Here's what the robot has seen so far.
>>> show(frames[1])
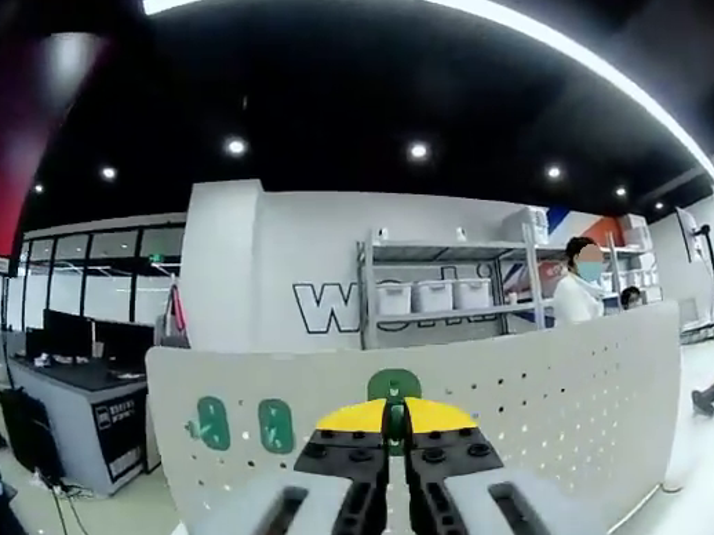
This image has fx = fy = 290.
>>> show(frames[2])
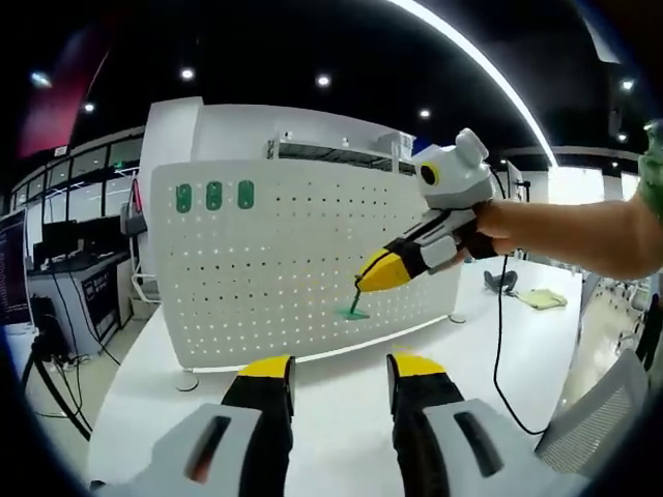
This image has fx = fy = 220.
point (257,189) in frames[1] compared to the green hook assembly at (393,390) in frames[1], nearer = The green hook assembly at (393,390) in frames[1].
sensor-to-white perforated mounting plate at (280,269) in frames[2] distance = 0.35 metres.
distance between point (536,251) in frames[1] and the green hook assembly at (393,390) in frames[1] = 2.93 metres.
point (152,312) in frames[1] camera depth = 2.83 metres.
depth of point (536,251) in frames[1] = 2.47 metres.
